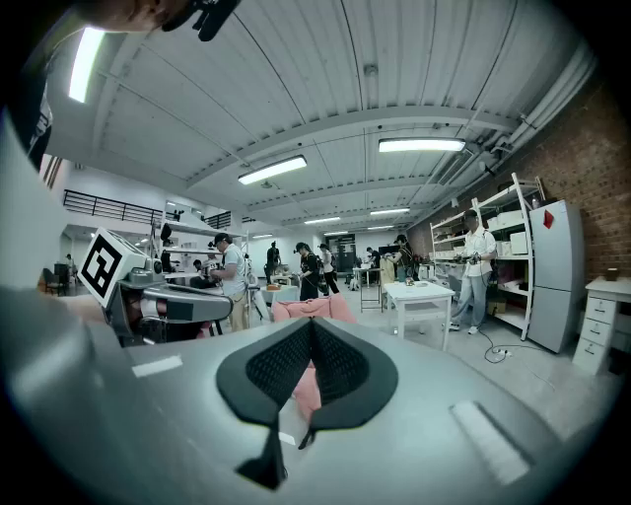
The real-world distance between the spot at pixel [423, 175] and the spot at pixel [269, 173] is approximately 3.28m.
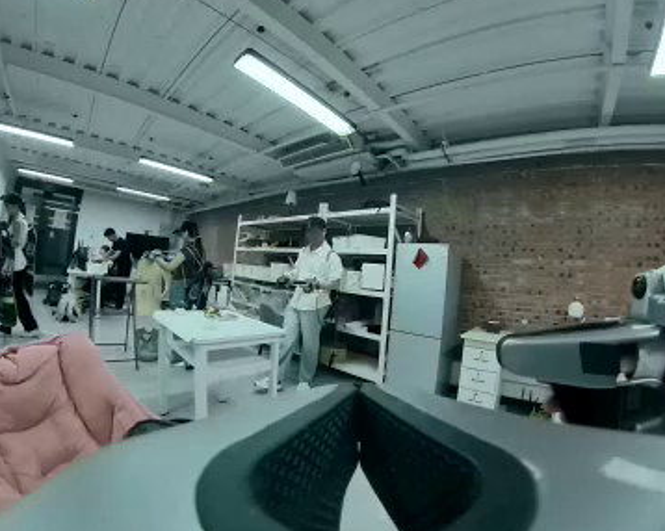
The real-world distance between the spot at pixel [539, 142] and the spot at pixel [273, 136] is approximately 3.16m.
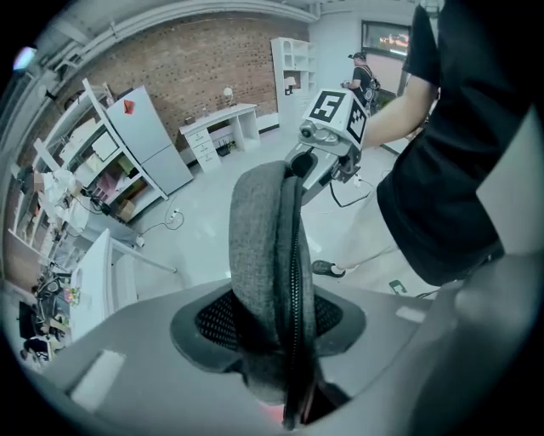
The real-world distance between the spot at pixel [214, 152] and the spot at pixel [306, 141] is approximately 2.10m.
